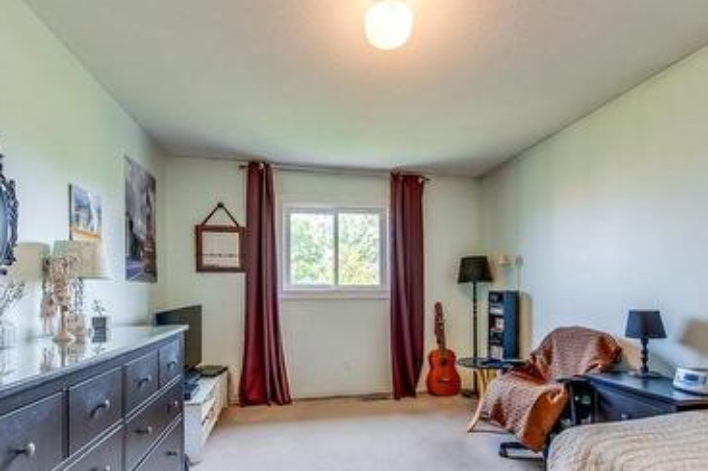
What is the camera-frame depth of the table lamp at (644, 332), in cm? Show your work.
Opposite edges: (645, 309), (645, 377)
Real size across the line of sight ≈ 38.8 cm
Size in pixels = 377 - 309 = 68 px
Focal length ≈ 430 px
Depth = focal length · real size / size in pixels = 430 · 38.8 / 68 = 245.4 cm
